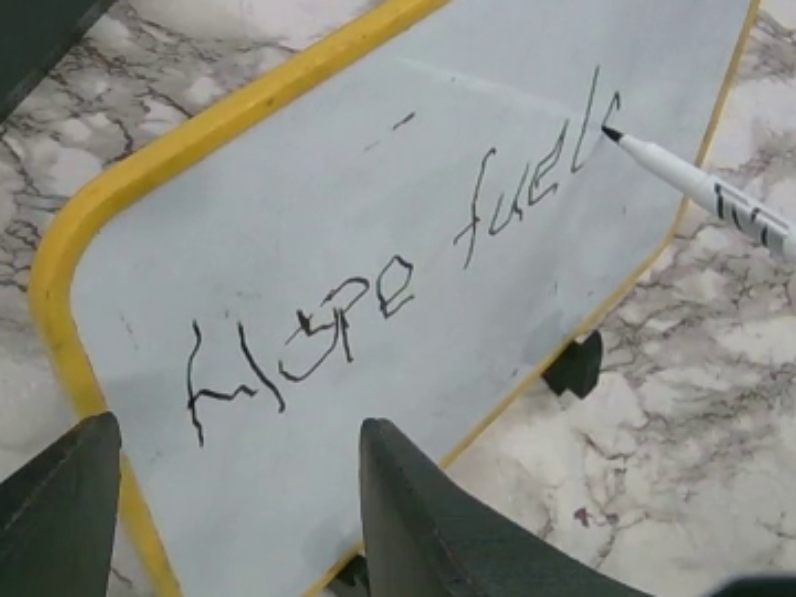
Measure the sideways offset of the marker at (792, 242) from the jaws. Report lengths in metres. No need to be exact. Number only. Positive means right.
0.16
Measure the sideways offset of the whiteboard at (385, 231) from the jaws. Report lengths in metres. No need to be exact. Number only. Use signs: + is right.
0.03
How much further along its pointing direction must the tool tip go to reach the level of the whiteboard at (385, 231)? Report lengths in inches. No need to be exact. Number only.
3
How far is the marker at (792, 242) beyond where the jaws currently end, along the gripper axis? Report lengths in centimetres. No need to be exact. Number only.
10
